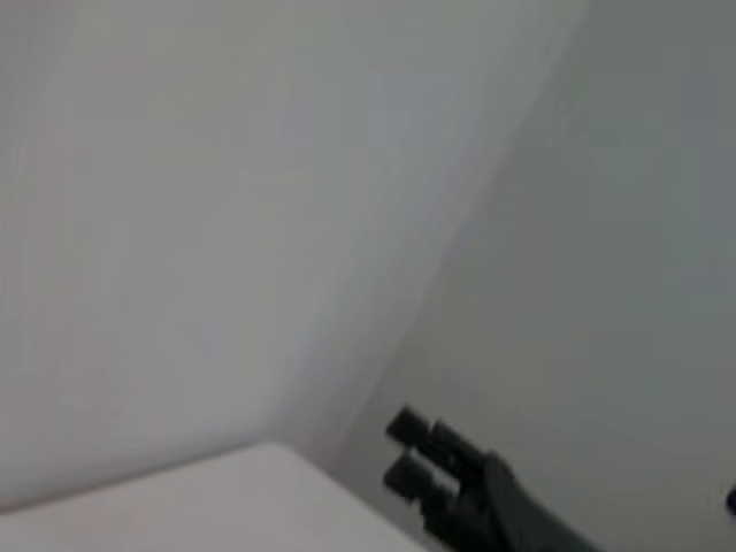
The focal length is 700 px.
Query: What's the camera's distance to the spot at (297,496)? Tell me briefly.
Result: The distance between the lens and the spot at (297,496) is 75.8cm.
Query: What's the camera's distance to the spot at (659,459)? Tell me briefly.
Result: The distance between the lens and the spot at (659,459) is 90.1cm.
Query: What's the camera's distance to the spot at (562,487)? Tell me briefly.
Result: The distance between the lens and the spot at (562,487) is 94.3cm.
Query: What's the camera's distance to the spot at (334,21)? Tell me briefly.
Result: The distance between the lens and the spot at (334,21) is 49.9cm.
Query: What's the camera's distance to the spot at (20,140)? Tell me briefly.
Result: The distance between the lens and the spot at (20,140) is 34.0cm.
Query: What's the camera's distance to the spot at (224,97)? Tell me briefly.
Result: The distance between the lens and the spot at (224,97) is 44.7cm.
